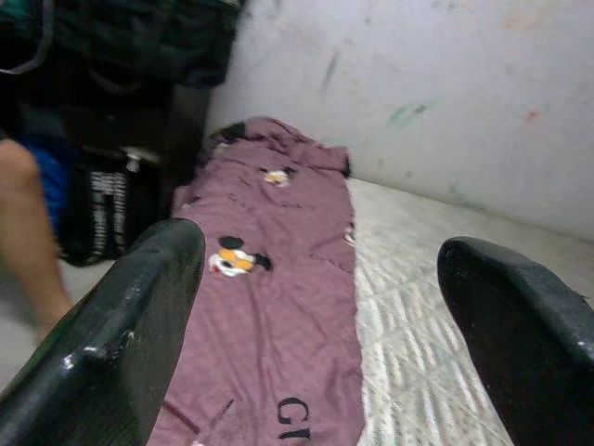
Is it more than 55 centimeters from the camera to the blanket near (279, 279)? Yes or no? yes
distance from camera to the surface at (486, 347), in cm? about 8.1 centimeters
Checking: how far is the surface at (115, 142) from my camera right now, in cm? about 107.9 centimeters
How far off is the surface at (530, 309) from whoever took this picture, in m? about 0.066 meters
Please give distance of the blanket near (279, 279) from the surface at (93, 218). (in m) about 0.752 meters
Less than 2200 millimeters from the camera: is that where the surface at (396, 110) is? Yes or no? yes
